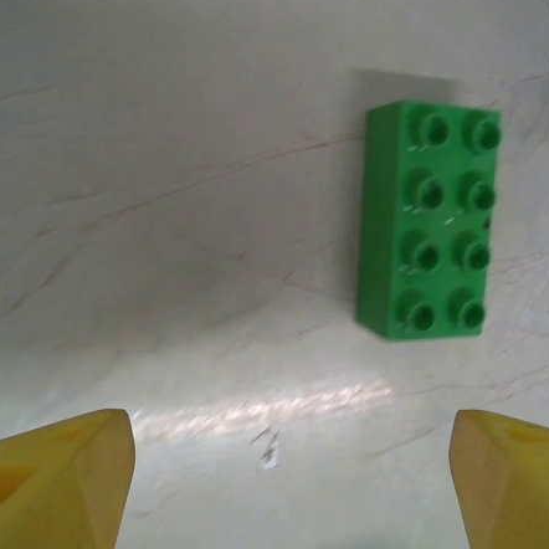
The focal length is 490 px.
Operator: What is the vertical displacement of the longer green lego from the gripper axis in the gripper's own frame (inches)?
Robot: up 1.2
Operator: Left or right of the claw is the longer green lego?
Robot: right
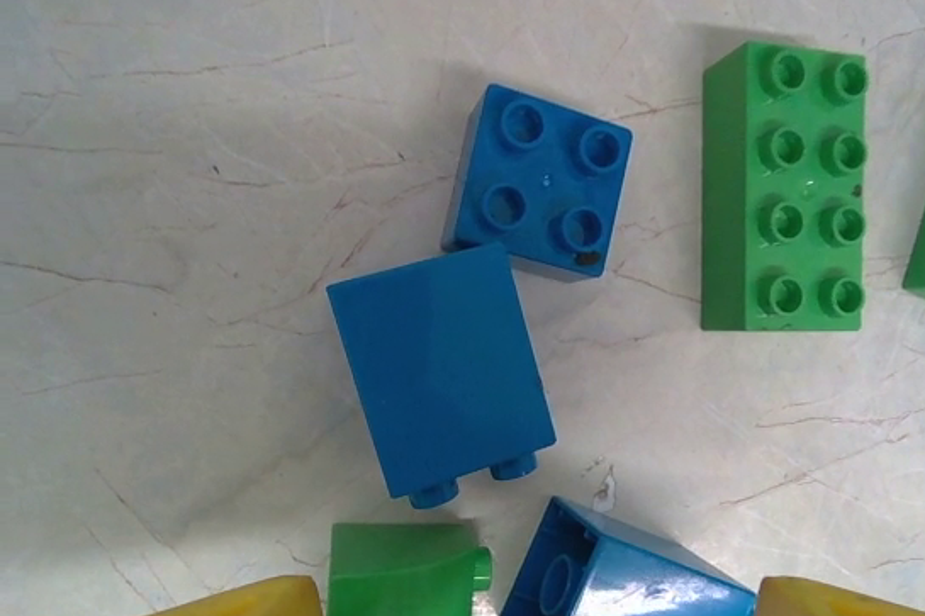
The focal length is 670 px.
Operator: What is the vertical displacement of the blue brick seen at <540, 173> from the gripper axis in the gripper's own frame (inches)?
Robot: up 1.9
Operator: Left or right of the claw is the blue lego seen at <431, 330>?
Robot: left
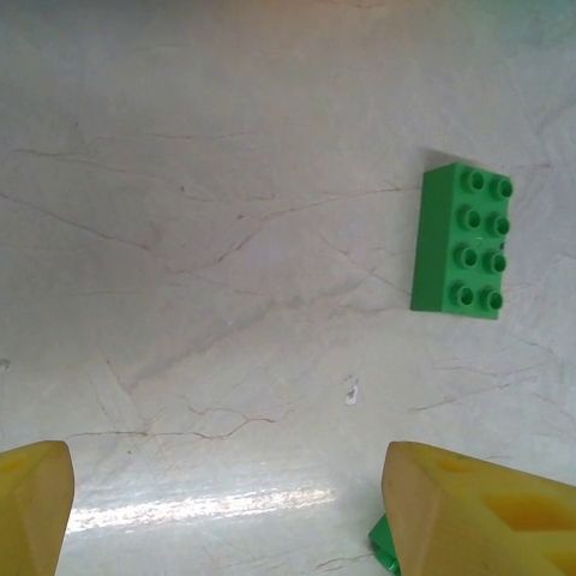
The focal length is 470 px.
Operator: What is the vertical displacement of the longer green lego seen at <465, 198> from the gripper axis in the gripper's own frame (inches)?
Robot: up 0.8
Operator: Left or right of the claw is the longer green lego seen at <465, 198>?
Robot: right
